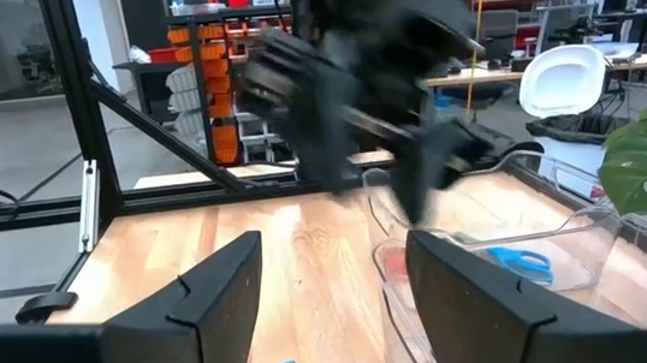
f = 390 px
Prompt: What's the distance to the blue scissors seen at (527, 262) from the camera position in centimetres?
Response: 45.5 cm.

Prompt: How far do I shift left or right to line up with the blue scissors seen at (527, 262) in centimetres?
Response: 26.1 cm to the right.

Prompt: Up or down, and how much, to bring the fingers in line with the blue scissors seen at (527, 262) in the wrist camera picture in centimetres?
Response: 19.7 cm down.

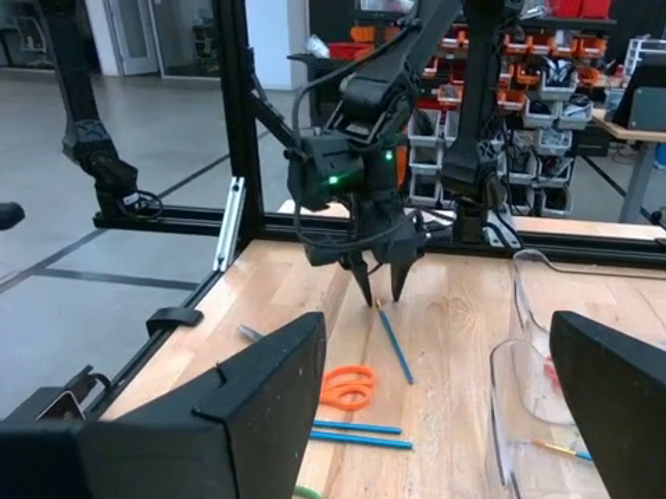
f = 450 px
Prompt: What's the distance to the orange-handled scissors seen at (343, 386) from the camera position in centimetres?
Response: 45.6 cm.

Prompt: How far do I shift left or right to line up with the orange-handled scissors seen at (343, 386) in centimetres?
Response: 6.2 cm to the left.

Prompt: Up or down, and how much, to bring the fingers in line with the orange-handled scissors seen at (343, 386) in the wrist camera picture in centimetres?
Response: 23.2 cm down.

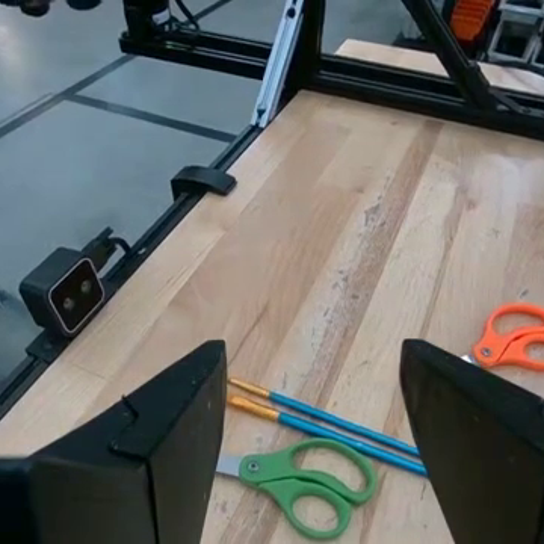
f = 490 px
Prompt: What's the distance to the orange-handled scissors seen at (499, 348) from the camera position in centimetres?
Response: 34.5 cm.

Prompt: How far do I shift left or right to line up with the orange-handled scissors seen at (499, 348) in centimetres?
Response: 15.4 cm to the right.

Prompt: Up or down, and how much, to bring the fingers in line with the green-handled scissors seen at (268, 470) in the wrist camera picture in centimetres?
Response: 15.0 cm down.

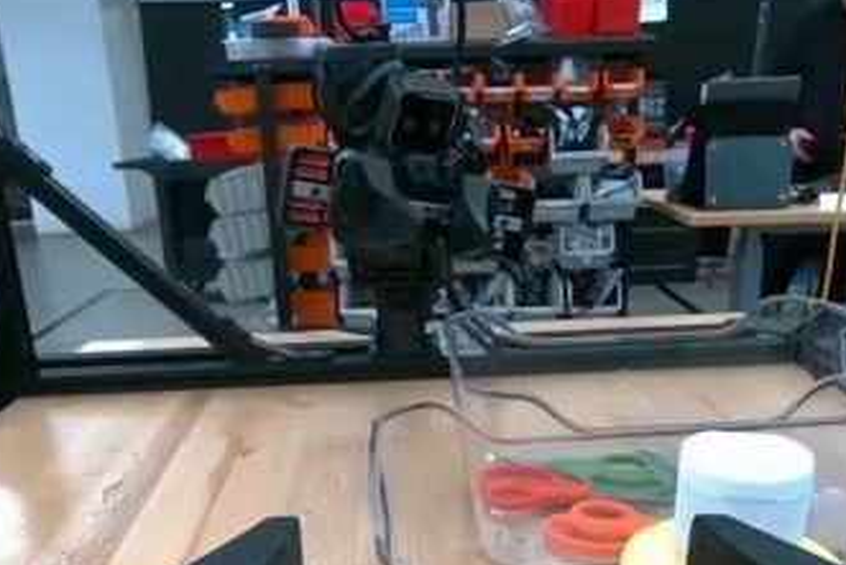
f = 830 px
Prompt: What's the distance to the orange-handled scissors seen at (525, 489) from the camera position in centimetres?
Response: 52.3 cm.

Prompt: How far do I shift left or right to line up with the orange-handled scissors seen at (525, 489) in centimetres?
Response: 5.9 cm to the right.

